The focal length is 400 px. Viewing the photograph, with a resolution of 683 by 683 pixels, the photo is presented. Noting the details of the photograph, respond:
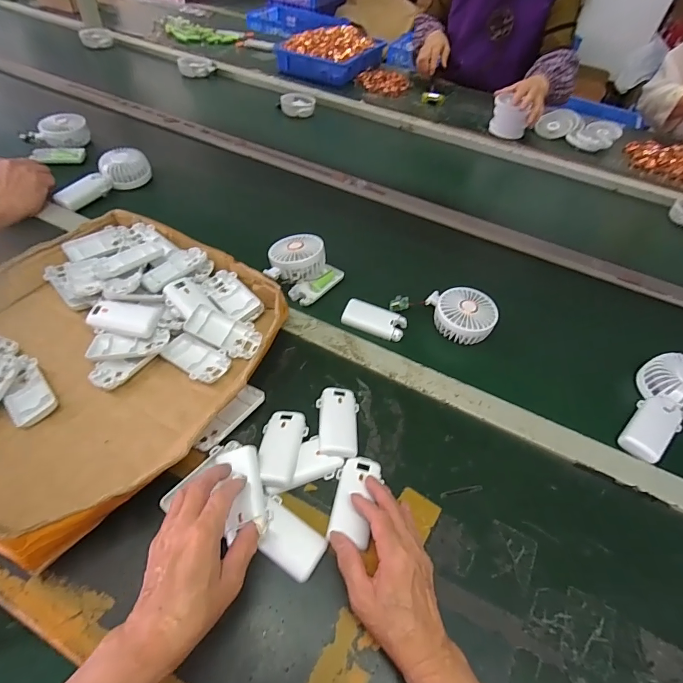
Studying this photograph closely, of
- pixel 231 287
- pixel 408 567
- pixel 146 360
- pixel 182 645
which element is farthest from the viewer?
pixel 231 287

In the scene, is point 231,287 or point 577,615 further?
point 231,287

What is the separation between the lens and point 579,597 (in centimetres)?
39.4

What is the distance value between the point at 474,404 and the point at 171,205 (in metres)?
0.673

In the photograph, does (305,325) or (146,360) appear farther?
(305,325)

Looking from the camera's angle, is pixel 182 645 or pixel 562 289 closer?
pixel 182 645

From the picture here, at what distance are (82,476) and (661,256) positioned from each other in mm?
1153

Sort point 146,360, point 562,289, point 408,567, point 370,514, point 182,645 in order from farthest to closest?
point 562,289 → point 146,360 → point 370,514 → point 408,567 → point 182,645

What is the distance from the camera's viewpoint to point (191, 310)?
526 millimetres

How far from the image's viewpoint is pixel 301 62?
114.3 cm

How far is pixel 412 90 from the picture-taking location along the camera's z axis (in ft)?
3.848

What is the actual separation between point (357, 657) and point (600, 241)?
1027mm

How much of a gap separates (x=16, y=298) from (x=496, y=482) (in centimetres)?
66.9

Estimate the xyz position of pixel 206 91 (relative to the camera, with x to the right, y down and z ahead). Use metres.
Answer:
(-0.392, -0.728, 1.153)

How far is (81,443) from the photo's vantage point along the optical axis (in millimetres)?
441

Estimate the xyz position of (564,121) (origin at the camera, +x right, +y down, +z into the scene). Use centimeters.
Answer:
(58.8, -58.0, 104.7)

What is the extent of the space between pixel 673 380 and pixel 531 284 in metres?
0.272

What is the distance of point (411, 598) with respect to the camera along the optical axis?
1.090 feet

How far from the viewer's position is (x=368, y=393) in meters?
0.522

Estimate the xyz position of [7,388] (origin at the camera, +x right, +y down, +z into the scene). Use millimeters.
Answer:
(-389, 55, 462)

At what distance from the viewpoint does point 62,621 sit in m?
0.348

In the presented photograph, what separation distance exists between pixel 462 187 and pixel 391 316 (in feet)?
2.271

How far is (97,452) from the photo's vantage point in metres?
0.432
